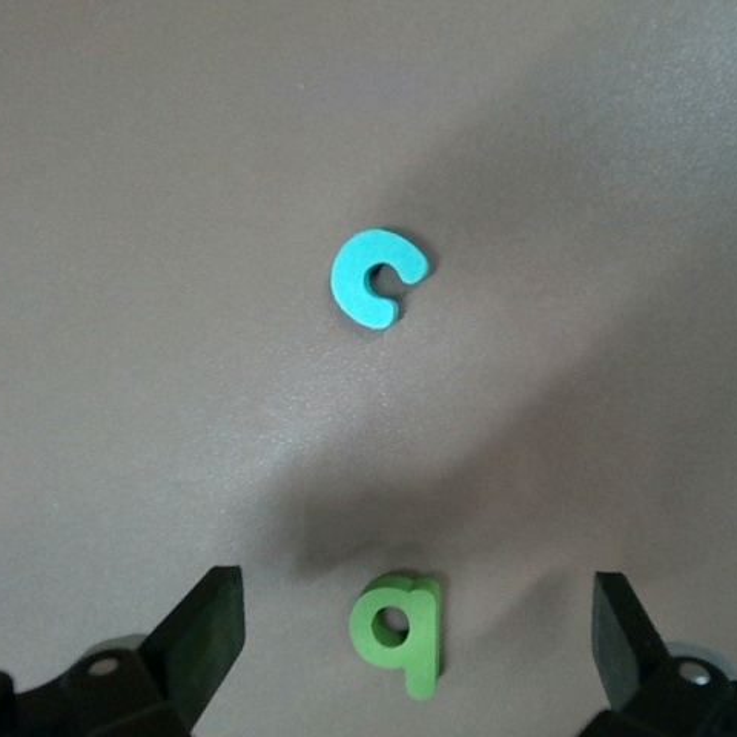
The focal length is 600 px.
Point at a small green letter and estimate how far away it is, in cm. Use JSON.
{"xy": [415, 651], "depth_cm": 16.5}
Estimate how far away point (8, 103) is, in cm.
16.2
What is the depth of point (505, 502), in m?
0.165
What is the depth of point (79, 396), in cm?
17.0
